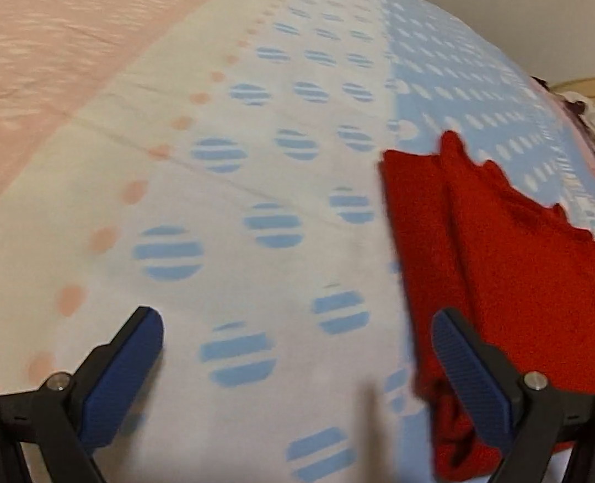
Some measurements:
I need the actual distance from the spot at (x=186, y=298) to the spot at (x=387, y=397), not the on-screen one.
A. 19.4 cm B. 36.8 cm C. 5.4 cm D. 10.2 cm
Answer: D
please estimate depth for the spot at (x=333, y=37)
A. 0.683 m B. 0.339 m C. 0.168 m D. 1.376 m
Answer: B
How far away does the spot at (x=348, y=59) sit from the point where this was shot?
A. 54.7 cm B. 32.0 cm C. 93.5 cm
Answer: B
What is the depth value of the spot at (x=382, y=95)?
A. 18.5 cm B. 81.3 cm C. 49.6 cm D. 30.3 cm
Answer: D
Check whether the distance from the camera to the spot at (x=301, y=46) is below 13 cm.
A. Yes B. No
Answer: B
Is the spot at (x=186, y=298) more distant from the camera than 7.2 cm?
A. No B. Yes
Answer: B
